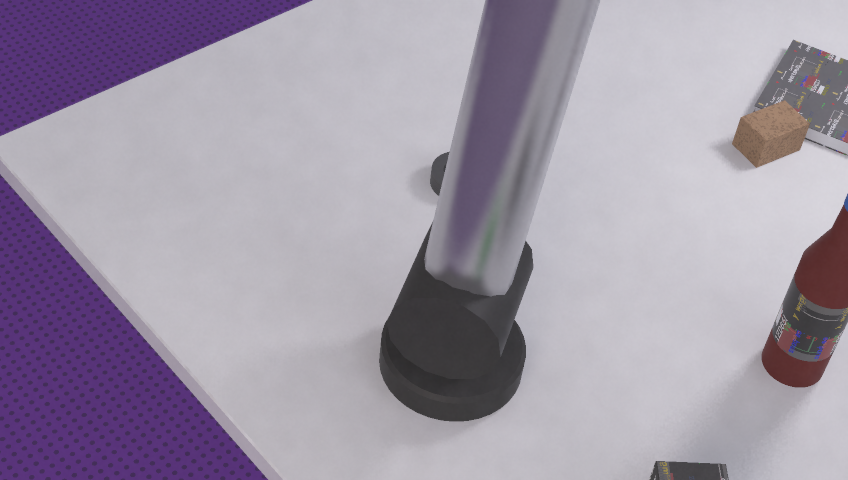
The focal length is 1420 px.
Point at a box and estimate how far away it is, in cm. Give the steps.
Pixel: (770, 133)
Edges: (735, 147), (805, 119)
Apparent size = sqrt((805 - 735)^2 + (147 - 119)^2) = 75 px
Actual size ≈ 7.9 cm
Distance from the camera = focal length * actual size / apparent size = 1420 * 7.9 / 75 = 149.6 cm
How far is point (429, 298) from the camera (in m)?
1.182
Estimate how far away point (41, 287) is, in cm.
227.5
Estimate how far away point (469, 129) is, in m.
1.073
